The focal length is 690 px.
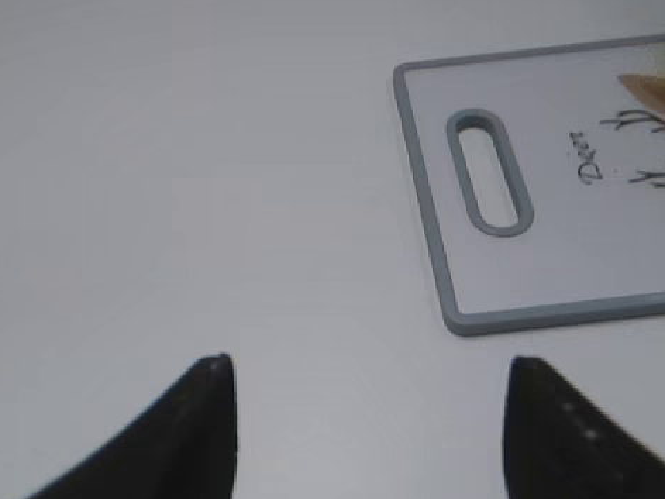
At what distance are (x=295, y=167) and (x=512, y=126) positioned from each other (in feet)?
0.491

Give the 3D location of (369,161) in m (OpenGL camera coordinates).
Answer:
(0.025, 0.059, -0.462)

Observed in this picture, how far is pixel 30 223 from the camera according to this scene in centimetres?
45.0

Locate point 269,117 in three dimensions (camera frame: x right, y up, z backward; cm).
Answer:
(-4.5, 9.4, -49.4)

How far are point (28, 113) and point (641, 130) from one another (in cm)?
43.1

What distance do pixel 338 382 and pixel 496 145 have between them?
0.197m

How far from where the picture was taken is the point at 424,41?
532mm

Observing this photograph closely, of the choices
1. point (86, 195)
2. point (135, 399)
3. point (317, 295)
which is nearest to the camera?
point (135, 399)

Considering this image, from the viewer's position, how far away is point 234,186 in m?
0.457

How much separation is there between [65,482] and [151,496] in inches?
0.41

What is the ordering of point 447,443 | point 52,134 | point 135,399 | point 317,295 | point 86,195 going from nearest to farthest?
point 447,443, point 135,399, point 317,295, point 86,195, point 52,134

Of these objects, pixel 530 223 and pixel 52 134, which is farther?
pixel 52 134

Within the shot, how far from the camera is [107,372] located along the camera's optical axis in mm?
383

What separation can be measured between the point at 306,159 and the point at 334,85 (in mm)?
77

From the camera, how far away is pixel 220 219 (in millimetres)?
442

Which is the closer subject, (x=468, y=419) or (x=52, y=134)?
(x=468, y=419)

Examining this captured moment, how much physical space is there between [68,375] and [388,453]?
0.582ft

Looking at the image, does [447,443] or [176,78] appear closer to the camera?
[447,443]

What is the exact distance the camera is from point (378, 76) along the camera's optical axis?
511 mm

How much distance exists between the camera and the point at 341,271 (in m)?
0.411

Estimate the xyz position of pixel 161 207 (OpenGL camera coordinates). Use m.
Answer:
(-0.110, 0.027, -0.450)

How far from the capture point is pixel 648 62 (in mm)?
491

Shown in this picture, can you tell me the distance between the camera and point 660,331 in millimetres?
374
